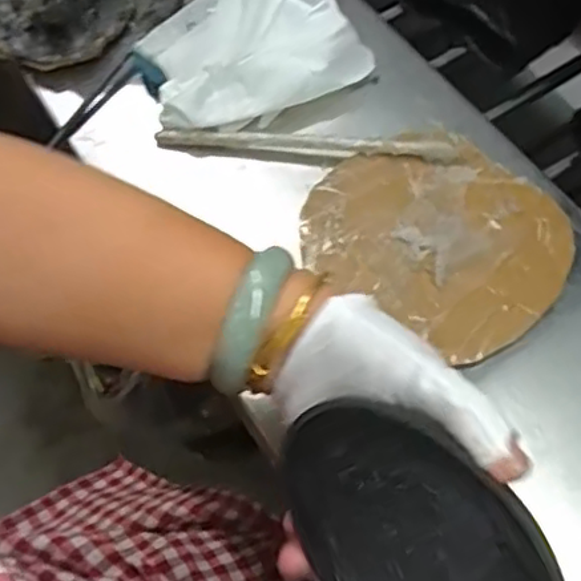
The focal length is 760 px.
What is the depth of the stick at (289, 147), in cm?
49.5
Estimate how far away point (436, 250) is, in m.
0.459
